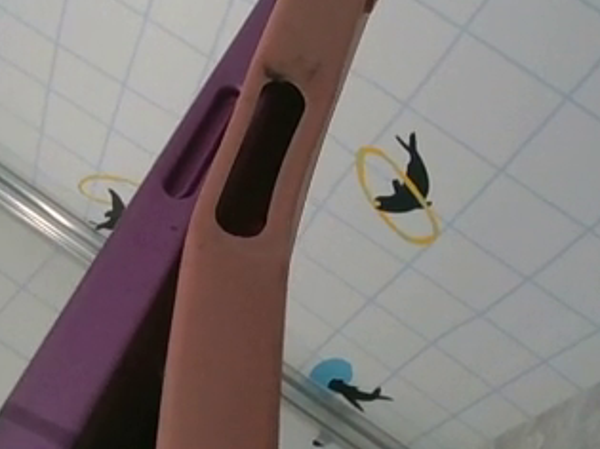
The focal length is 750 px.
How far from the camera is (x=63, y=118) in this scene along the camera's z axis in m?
0.794

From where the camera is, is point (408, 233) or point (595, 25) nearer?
point (595, 25)

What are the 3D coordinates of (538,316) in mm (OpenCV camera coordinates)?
(206, 82, 691)

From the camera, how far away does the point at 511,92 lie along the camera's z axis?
0.566 m

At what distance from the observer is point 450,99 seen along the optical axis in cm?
59.0

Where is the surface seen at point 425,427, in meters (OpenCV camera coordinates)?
(0.139, 0.229, 0.867)

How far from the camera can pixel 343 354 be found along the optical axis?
33.50 inches

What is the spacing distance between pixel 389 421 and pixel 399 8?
1.681 feet

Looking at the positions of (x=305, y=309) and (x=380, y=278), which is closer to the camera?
(x=380, y=278)

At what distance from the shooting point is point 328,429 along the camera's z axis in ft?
2.944

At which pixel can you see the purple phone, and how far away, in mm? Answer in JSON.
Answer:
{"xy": [88, 404], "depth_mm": 74}

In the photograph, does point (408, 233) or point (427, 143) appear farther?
point (408, 233)

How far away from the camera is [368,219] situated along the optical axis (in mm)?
703

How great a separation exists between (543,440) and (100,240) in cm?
52.7

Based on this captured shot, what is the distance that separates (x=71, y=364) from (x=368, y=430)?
2.837 feet

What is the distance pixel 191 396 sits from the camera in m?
0.064

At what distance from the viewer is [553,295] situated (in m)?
0.670

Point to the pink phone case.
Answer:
(307, 155)

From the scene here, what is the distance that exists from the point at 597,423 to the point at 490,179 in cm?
21.9
